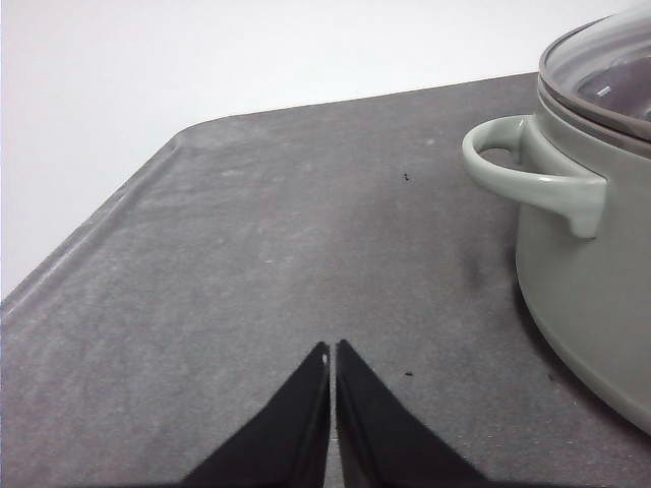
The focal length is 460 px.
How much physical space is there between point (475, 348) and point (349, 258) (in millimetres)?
132

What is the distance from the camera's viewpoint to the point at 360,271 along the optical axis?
35.4cm

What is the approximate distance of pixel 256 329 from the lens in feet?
1.047

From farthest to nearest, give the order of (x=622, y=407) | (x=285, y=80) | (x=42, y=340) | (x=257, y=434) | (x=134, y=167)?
(x=134, y=167) > (x=285, y=80) > (x=42, y=340) > (x=622, y=407) > (x=257, y=434)

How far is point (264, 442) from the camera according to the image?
0.258 ft

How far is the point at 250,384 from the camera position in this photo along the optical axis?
279 mm

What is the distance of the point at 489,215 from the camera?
1.270ft

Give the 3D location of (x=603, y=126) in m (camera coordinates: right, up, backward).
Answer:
(0.093, 0.041, -0.163)

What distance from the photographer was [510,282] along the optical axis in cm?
31.3

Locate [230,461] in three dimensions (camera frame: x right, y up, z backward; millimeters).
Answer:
(-17, -35, -74)

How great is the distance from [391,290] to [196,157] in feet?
1.410

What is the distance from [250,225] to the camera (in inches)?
17.59

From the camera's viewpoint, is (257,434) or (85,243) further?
(85,243)

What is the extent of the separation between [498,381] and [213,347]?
182 millimetres

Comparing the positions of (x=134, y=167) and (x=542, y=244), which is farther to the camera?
(x=134, y=167)

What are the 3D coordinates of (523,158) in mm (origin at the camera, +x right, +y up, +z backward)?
(88, 41, -220)

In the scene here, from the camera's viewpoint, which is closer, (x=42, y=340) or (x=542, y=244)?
(x=542, y=244)

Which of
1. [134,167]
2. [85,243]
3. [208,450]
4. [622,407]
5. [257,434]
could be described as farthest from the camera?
[134,167]

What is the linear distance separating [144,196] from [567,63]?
0.469 metres

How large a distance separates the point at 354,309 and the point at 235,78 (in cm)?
53.8

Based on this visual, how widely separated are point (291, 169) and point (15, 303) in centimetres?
29.9

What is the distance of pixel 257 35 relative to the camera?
69.3 centimetres

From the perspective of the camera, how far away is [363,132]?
0.609 m
